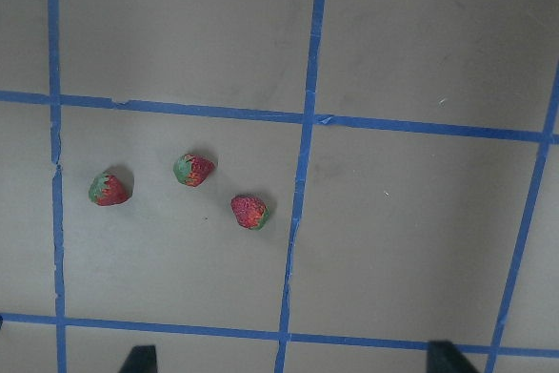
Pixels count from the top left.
The forward offset of the red strawberry at (191,169) from the gripper's fingertips along the approach axis is 255 millimeters.
Centering the tool tip on the red strawberry at (191,169) calls for a sideways translation of 74 millimeters to the left.
